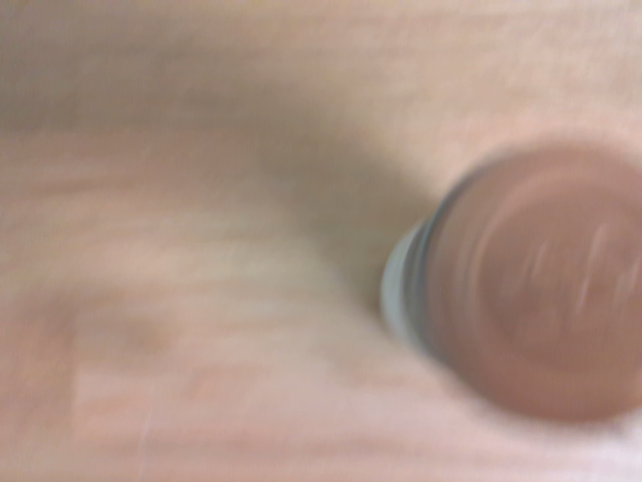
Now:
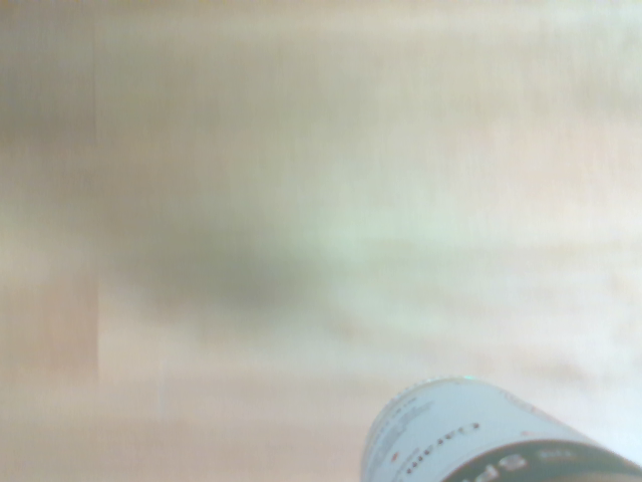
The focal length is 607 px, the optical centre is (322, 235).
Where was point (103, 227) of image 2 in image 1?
[72, 260]
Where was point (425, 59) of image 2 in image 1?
[438, 68]
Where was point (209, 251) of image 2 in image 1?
[193, 287]
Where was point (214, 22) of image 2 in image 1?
[198, 26]
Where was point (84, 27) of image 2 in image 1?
[51, 32]
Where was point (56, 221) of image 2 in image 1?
[18, 253]
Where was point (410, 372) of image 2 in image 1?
[423, 424]
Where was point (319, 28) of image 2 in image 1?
[318, 33]
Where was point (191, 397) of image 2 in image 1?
[172, 454]
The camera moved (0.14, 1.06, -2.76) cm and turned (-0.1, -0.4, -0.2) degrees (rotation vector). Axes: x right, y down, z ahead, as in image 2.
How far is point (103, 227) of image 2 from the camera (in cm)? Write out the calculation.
In image 1: (72, 260)
Lens distortion: small
Without the rotation = (72, 260) rotated by (0.1, 0.4, 0.2) degrees = (77, 258)
Shift in y = 258 − 227 = 31 px
Pixels from centre = 258 − 235 = 23 px
Depth = (focal length × move down − pixels from centre × move ahead) / shift = (607 × 1.06 − 23 × (-2.76)) / 31 = (643.42 − (-63.48)) / 31 = 706.9 / 31 = 22.8 cm
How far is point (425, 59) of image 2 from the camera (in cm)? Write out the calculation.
In image 1: (438, 68)
Lens distortion: small
Without the rotation = (438, 68) rotated by (0.1, 0.4, 0.2) degrees = (443, 67)
Shift in x = 443 − 425 = 18 px
Pixels from centre = 443 − 322 = 121 px
Depth = (focal length × move right − pixels from centre × move ahead) / shift = (607 × 0.14 − 121 × (-2.76)) / 18 = (84.98 − (-333.96)) / 18 = 418.94 / 18 = 23.3 cm
